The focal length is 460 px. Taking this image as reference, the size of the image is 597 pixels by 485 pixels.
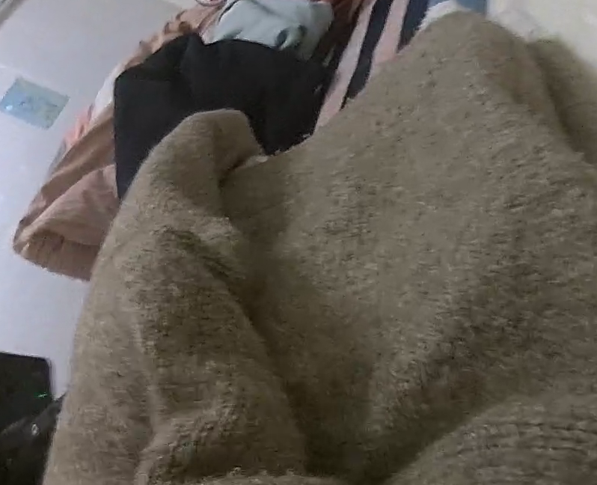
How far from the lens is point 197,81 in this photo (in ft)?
1.482

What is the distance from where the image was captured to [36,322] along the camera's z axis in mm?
2160

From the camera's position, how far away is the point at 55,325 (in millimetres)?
2213

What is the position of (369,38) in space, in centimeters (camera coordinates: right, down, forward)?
(6.2, -19.6, 40.4)

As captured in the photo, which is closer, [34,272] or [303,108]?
[303,108]

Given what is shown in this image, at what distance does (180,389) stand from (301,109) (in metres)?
0.363

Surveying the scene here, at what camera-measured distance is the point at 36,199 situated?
2.766 ft

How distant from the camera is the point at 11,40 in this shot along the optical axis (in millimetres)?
2527

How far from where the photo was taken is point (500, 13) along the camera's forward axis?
0.236 metres

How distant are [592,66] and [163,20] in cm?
367.0

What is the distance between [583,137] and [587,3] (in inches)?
3.56

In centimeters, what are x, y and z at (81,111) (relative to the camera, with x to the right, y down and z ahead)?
(-138.0, -90.5, 267.6)

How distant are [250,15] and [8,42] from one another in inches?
119.38

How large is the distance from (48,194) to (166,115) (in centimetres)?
54.0

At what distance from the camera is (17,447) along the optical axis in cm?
17.1

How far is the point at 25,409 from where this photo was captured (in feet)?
0.842

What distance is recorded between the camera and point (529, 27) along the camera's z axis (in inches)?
8.06

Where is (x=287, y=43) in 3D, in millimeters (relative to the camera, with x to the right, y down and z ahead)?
(-13, -205, 441)

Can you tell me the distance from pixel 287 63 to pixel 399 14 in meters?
0.117
